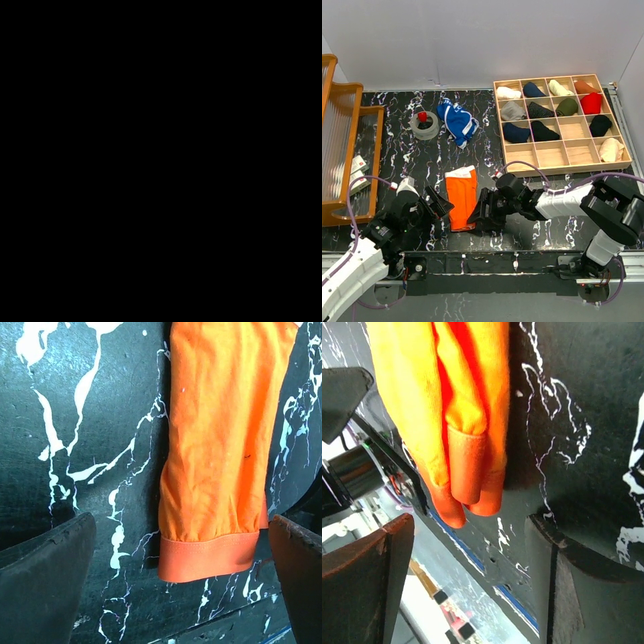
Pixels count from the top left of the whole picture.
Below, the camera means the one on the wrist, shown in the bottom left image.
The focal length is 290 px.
Q1. does the gripper need to shift left to line up with the orange underwear at [222, 436]
(yes/no)
A1. No.

Q2. Report the distance the orange underwear at [222, 436] lies ahead of the fingertips along the gripper's heading. Answer in a sentence.
A2. Looking down the gripper's axis, the fingertips are behind the orange underwear at [222, 436] by 0.061 m.

